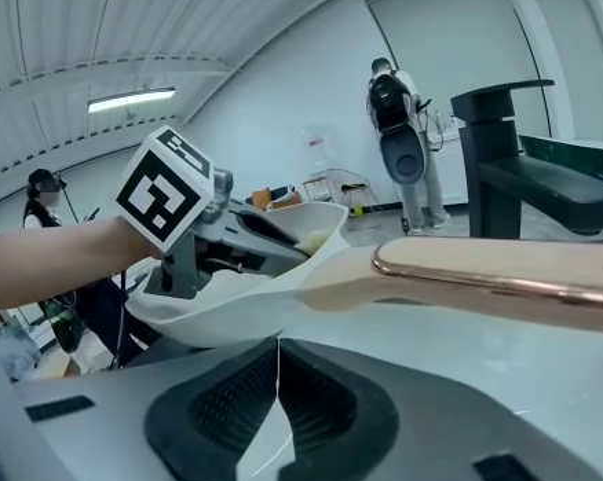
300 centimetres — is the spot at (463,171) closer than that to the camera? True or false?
True.
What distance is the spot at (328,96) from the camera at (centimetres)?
The distance between the lens and the spot at (328,96) is 233.5 centimetres.
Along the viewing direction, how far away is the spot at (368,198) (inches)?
Relative to the camera, the spot at (368,198) sits at a depth of 106.1 inches.
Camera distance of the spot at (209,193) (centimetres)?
The spot at (209,193) lies at roughly 13.7 centimetres from the camera.
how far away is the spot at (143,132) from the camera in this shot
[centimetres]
In camera coordinates, the spot at (143,132) has a depth of 326.9 centimetres.
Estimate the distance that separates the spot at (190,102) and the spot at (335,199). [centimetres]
The distance from the spot at (190,102) to the spot at (335,199) is 360.1 centimetres.
